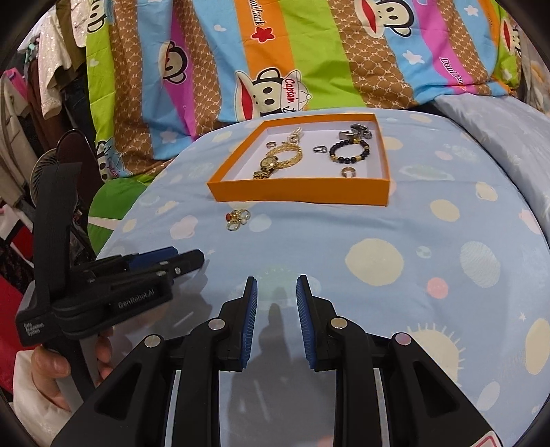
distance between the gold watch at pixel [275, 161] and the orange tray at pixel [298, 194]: 8.4 centimeters.
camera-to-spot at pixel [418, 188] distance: 19.5 centimeters.
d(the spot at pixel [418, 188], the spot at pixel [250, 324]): 21.9 centimeters.
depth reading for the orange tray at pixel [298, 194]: 21.6 centimeters.
